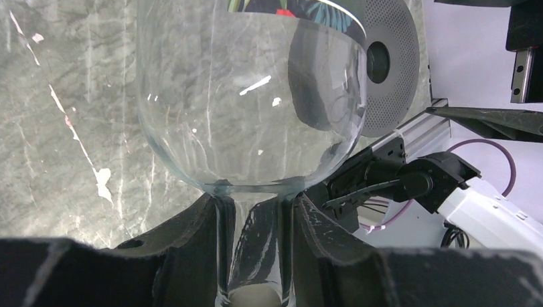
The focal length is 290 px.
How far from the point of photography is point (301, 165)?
0.331ft

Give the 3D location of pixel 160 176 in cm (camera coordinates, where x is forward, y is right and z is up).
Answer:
(30.4, -11.7, -2.4)

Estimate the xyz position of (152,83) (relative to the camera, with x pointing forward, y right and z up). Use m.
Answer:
(0.093, -0.038, 0.023)

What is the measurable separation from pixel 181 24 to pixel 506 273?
0.088 m

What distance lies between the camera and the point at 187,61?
8.4cm

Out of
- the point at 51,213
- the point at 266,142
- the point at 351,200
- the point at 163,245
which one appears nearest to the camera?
the point at 163,245

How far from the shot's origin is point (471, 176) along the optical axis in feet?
1.235

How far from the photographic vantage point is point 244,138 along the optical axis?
9.1 centimetres

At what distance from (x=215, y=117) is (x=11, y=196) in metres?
0.254

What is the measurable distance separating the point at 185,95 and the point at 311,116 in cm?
4.0

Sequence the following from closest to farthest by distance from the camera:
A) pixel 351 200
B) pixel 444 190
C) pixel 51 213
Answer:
pixel 51 213
pixel 444 190
pixel 351 200

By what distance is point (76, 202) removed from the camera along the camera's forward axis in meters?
0.264

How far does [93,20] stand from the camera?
0.837 ft

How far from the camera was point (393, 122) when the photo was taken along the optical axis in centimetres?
41.7

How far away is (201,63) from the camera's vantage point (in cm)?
8.3

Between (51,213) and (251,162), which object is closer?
(251,162)

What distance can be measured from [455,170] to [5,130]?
0.481 m

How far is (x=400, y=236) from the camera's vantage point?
586 mm

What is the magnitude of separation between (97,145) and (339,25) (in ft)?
0.849

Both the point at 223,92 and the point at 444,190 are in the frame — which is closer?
the point at 223,92

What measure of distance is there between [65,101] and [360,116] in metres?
0.258

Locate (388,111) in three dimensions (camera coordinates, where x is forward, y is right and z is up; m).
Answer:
(0.407, 0.165, 0.059)

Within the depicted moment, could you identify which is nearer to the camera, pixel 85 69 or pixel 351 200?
pixel 85 69
